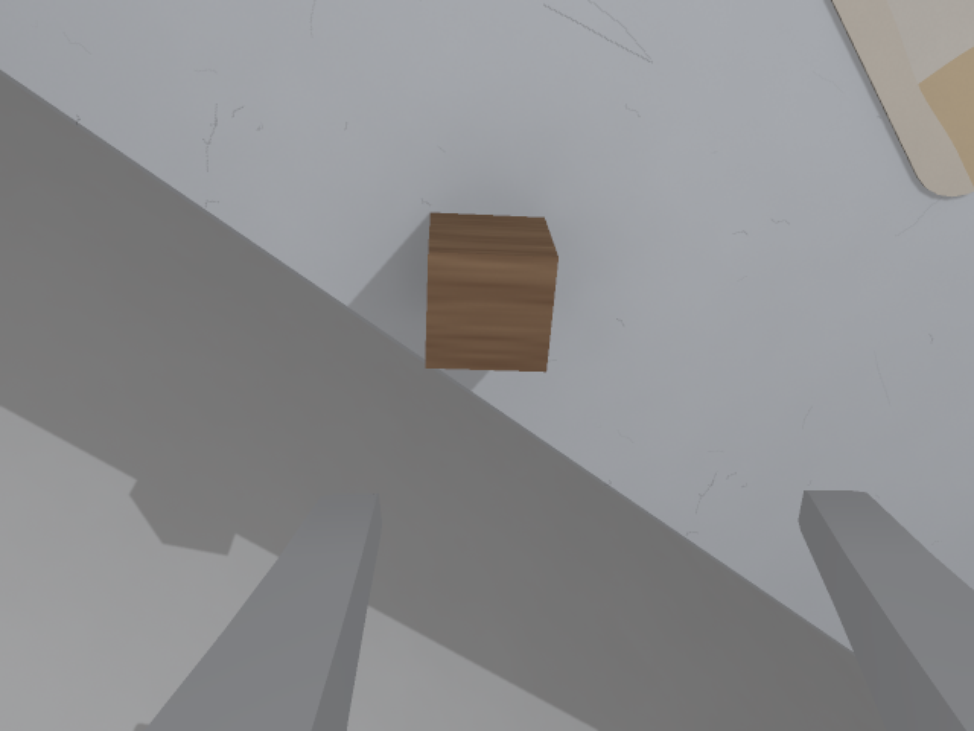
Question: sideways and vertical correction to aim the gripper at point <189, 12> (millimeters)? Answer in JSON. Count right and up as positive.
Answer: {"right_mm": -87, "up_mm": 48}

Question: Sideways adjustment for the cube at <489, 293> (millimeters)? Answer in JSON. Use signs: + is right.
Answer: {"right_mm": -14}

Question: point <43, 702> less than 500 millimeters from the end effector fingertips
Answer in JSON.
Answer: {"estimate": true}

Question: what's the in-plane offset to point <513, 715> from the tool tip's line
Use millimeters. Answer in JSON. Use signs: + is right and up.
Answer: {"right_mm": -3, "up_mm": -315}

